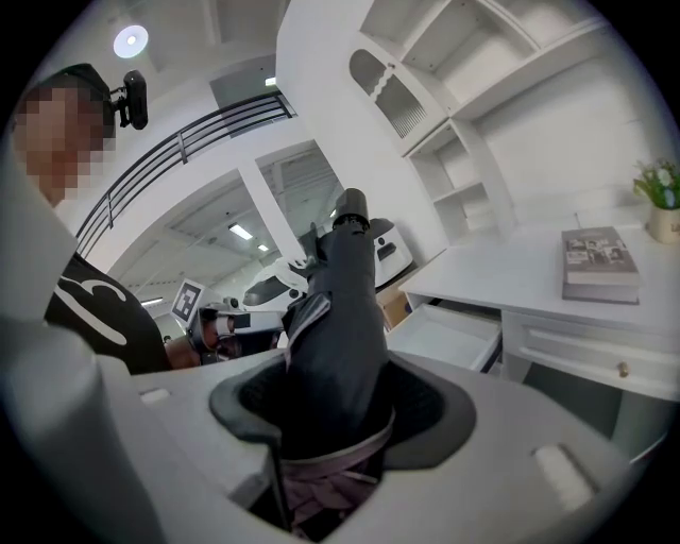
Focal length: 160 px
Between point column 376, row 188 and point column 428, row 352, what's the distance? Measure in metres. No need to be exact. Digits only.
1.3
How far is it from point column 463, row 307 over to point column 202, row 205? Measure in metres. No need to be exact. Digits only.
3.2
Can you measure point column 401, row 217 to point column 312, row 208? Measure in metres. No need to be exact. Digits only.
3.6
